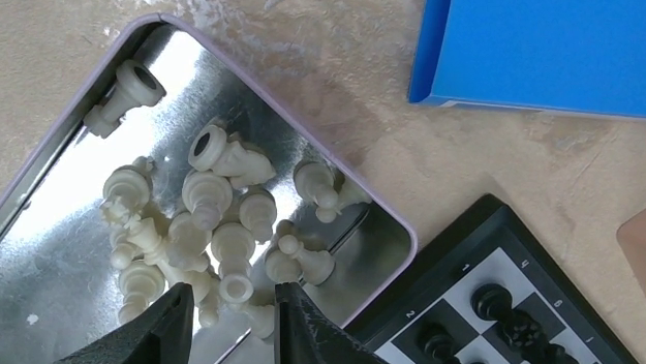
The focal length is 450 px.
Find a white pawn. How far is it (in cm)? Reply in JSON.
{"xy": [315, 260], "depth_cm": 18.8}
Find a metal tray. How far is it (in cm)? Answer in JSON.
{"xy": [23, 303], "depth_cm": 19.3}
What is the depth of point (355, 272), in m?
0.172
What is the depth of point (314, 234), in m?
0.194
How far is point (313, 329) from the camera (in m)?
0.101
